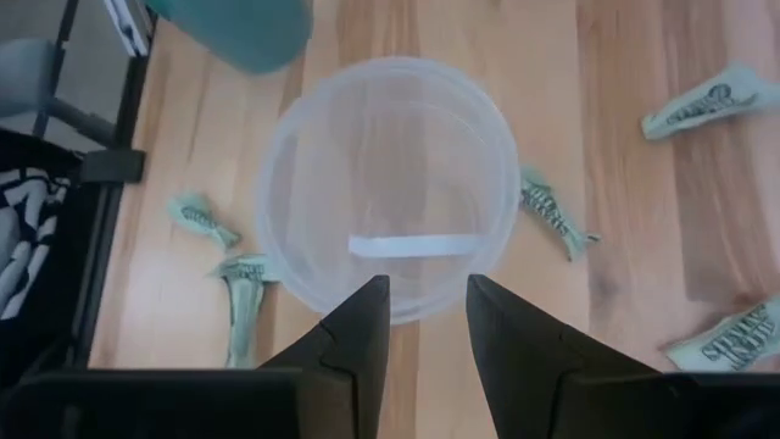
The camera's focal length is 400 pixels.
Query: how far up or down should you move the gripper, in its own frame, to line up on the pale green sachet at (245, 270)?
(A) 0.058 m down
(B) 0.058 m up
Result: (A)
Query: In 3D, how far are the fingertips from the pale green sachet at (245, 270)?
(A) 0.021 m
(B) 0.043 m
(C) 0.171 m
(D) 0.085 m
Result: (C)
